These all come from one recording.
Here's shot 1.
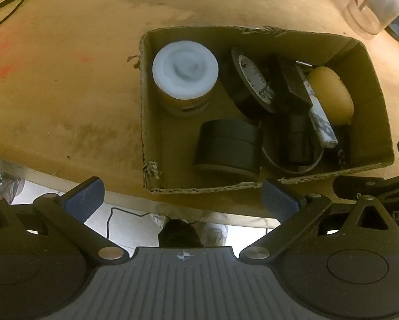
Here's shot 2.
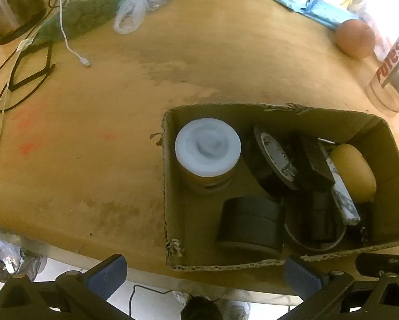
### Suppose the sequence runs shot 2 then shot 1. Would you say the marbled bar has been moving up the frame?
yes

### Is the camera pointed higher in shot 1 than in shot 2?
no

